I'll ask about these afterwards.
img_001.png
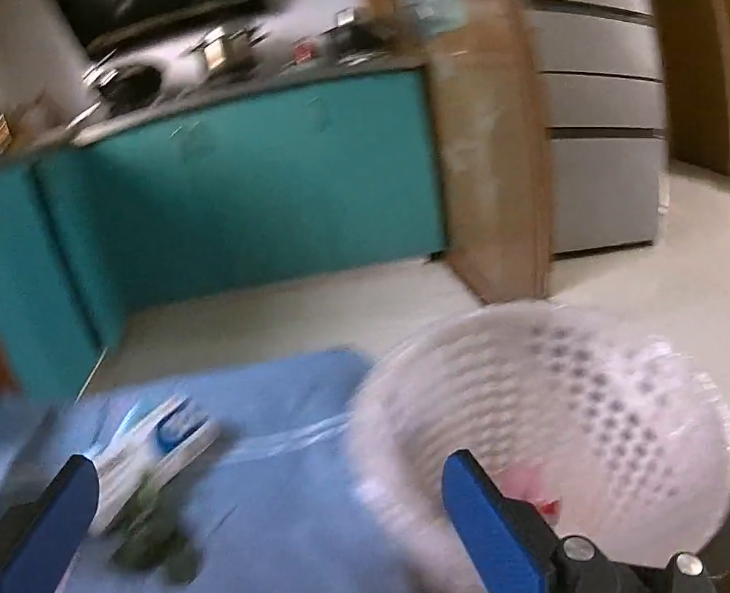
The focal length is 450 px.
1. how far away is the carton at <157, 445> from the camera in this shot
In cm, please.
31
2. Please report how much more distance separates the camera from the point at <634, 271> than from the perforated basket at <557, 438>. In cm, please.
113
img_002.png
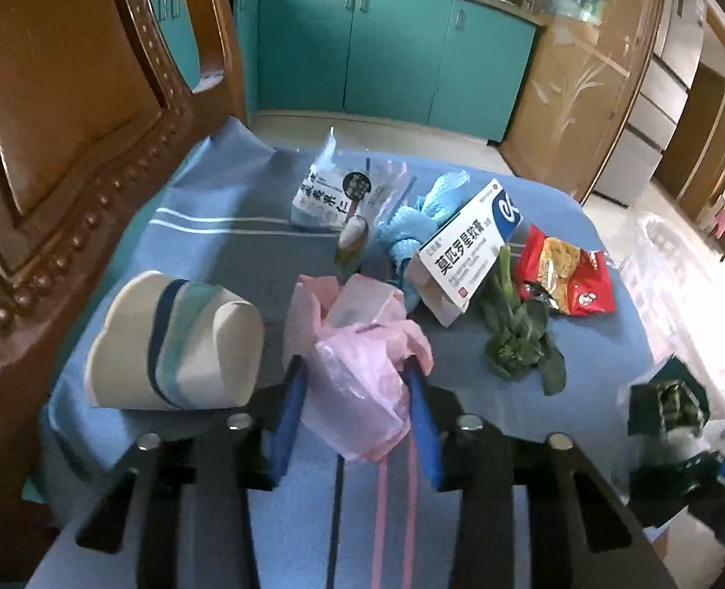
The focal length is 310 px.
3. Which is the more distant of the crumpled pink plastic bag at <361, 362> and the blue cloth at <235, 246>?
blue cloth
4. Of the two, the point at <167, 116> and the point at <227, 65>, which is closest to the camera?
point at <167, 116>
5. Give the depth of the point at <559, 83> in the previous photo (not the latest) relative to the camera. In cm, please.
139
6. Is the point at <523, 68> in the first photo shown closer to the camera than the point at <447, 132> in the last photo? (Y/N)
Y
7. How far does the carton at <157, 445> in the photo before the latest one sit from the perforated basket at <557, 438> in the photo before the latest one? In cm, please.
38
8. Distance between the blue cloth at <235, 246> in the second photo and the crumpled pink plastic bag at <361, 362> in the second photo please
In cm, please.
15
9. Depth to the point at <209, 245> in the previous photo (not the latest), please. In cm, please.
157
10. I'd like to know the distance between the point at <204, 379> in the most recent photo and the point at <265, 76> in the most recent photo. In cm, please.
152
